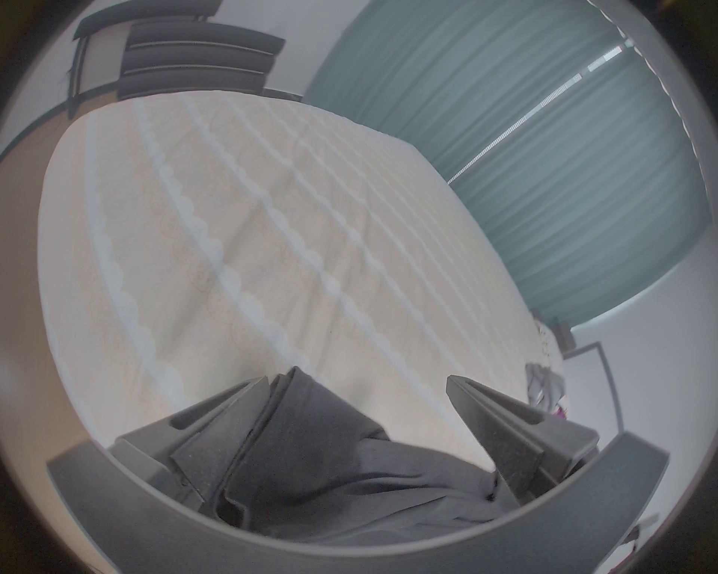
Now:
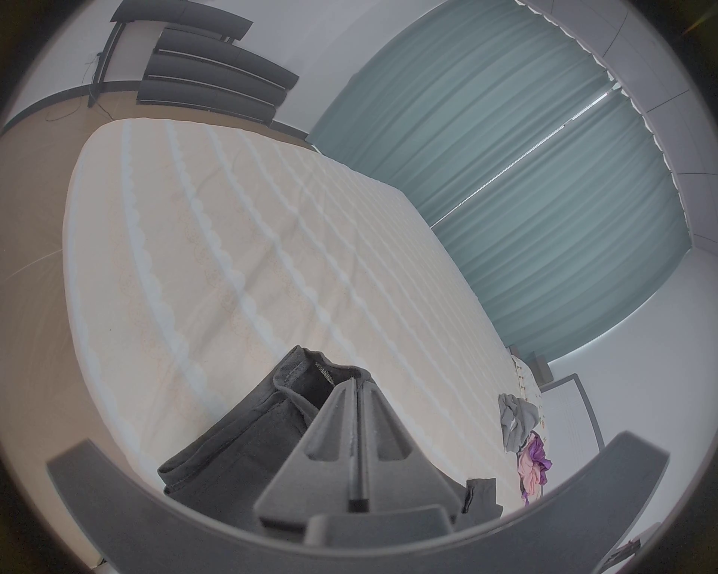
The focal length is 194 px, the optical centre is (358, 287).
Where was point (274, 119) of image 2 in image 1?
[265, 87]
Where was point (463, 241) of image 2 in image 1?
[481, 198]
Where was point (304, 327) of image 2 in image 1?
[307, 303]
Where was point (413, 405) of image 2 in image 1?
[443, 384]
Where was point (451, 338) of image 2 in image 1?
[479, 303]
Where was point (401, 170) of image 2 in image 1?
[409, 125]
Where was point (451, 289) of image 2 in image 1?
[473, 248]
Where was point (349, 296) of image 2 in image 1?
[362, 259]
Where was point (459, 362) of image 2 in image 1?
[488, 329]
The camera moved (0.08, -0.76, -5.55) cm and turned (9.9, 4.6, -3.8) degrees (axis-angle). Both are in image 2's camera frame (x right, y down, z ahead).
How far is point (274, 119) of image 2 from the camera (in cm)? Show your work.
In image 1: (265, 87)
Lens distortion: too large to triangulate
Estimated depth ≈ 148.9 cm
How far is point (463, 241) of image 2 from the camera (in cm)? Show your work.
In image 1: (481, 198)
Lens distortion: too large to triangulate
Estimated depth ≈ 142.4 cm
